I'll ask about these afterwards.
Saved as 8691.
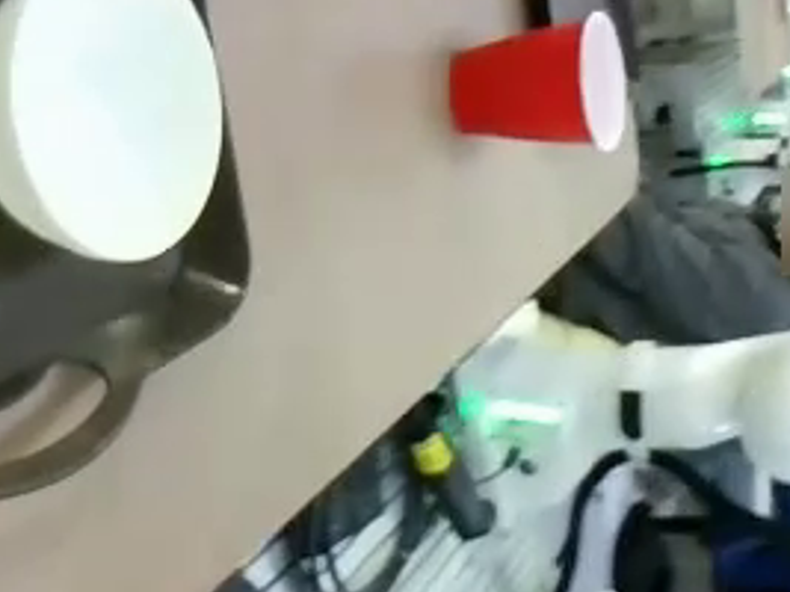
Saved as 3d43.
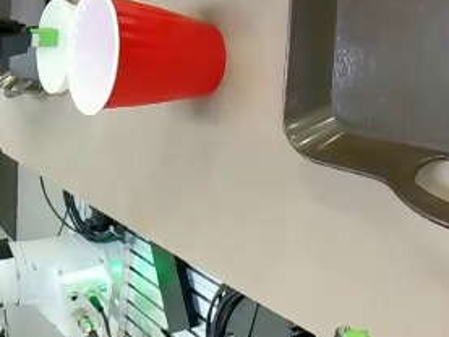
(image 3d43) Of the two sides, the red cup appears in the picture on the left.
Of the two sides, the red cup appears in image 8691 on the right.
